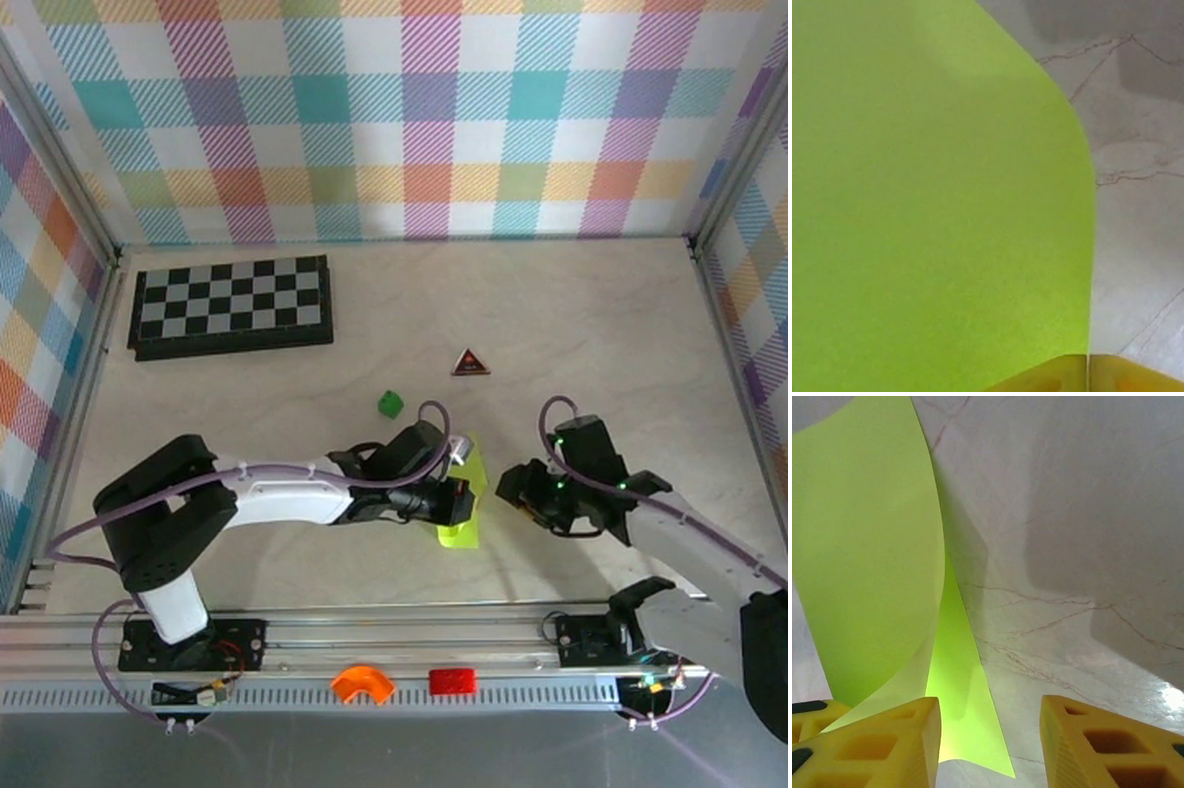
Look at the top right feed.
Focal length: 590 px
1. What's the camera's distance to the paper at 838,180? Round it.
0.12 m
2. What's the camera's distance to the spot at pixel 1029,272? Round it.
0.14 m
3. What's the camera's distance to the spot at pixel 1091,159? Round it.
0.15 m
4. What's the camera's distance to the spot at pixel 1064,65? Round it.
0.14 m
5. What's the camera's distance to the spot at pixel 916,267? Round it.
0.12 m
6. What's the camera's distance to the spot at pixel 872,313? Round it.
0.12 m
